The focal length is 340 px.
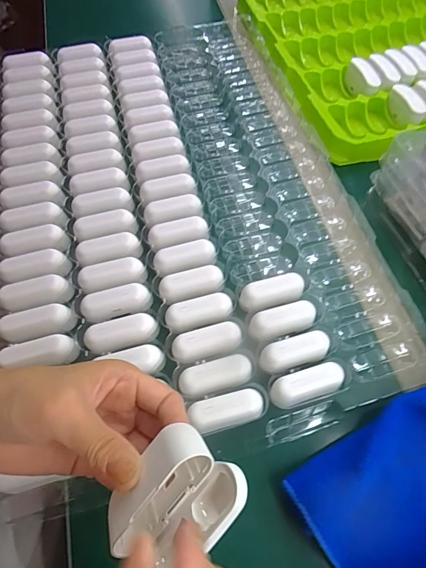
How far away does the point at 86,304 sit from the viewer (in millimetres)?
329

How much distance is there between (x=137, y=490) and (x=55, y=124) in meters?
0.441

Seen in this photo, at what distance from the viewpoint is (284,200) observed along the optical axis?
40.1 cm

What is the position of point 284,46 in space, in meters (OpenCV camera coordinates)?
(0.109, -0.361, 0.507)

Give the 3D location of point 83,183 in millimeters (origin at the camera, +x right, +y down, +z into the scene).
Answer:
(-145, -114, 392)

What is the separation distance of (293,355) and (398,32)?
0.578m

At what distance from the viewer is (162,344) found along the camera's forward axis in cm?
32.3

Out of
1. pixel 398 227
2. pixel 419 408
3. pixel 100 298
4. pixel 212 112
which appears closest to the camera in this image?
pixel 419 408

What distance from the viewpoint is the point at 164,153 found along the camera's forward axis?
0.410 metres

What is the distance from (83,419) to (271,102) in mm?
460

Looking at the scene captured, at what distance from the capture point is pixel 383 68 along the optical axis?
462 millimetres

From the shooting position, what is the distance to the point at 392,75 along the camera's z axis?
457 millimetres

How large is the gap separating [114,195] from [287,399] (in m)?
0.278

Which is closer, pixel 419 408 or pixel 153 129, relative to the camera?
pixel 419 408

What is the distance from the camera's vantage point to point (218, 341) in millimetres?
311

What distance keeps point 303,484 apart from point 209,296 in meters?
0.172

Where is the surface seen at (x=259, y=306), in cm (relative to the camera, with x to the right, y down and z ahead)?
(4.5, 2.1, 32.6)

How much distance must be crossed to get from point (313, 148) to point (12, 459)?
1.370 feet

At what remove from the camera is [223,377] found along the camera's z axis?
29.6 centimetres

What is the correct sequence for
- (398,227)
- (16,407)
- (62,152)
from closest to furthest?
1. (16,407)
2. (398,227)
3. (62,152)

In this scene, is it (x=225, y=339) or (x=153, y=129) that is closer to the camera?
(x=225, y=339)

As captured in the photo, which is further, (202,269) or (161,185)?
(161,185)

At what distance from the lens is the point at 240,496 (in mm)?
164
